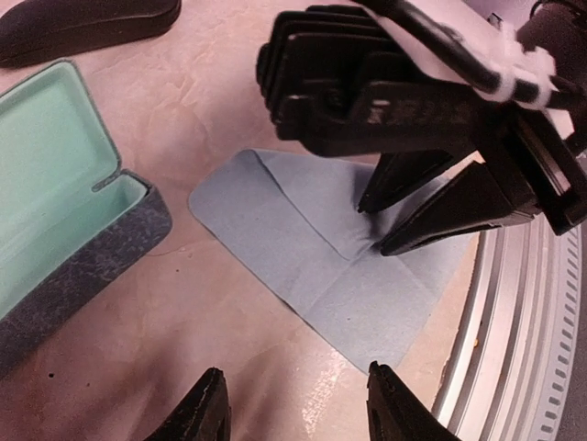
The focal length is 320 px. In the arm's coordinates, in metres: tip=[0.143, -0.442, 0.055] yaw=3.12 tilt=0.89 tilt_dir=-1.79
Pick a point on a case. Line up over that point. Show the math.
Case: at (80, 218)
Going straight down, the gripper lands at: (273, 373)
Gap right in the image ≈ -0.096 m
Gap up in the image ≈ 0.064 m
Image right, in the arm's axes = (cos(yaw), sin(yaw)) = (cos(3.12), sin(3.12)) = (-1.000, 0.022)
Image up, in the arm's axes = (-sin(yaw), cos(yaw)) = (-0.022, -1.000)
Move = gap right × image right + gap up × image up = -0.096 × (-1.000, 0.022) + 0.064 × (-0.022, -1.000) = (0.095, -0.066) m
Goal = tip + move = (0.143, -0.442) + (0.095, -0.066) = (0.238, -0.508) m
Distance to move = √(0.095² + (-0.066)²) = 0.116 m
Lined up already (within 0.02 m)? 0.116 ≥ 0.02, so no
